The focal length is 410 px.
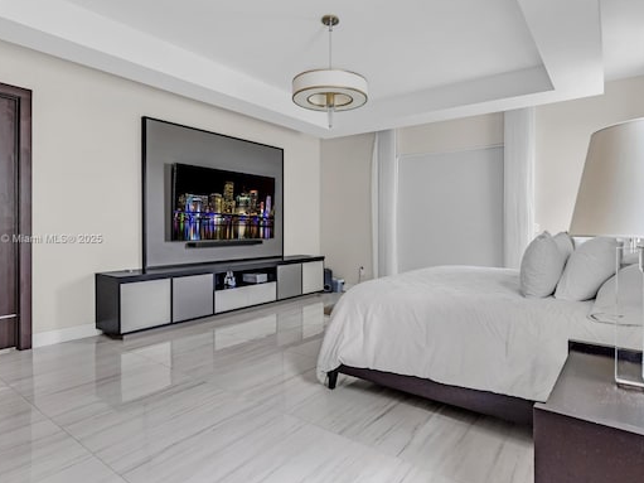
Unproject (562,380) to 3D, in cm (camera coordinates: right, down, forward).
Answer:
(67, 39, 110)

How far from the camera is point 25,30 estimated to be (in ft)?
9.74

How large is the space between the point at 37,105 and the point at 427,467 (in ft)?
13.1

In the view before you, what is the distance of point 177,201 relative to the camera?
442cm

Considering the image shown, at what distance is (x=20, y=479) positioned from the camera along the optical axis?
1.70 meters

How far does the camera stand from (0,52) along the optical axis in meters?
3.35

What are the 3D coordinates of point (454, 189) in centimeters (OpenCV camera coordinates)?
(177, -69, 530)

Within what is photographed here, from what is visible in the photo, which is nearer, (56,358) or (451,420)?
(451,420)

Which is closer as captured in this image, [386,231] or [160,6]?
[160,6]

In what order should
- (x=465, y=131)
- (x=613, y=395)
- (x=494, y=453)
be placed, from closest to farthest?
(x=613, y=395)
(x=494, y=453)
(x=465, y=131)

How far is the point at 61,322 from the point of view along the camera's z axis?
3.69 metres

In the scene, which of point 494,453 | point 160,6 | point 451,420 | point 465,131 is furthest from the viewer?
point 465,131

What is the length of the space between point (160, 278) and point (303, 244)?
2665mm

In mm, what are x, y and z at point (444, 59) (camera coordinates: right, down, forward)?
(1198, -1772, 3892)

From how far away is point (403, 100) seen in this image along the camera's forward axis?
4.86 meters

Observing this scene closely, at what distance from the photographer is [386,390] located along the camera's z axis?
2.53 metres

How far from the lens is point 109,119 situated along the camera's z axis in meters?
3.99

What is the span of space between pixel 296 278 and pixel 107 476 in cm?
384

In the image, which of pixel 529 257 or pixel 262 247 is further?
pixel 262 247

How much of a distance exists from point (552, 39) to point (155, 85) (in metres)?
3.50

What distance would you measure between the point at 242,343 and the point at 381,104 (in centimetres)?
334

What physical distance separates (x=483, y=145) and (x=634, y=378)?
4.44m

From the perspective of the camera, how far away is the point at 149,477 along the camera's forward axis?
5.56 feet
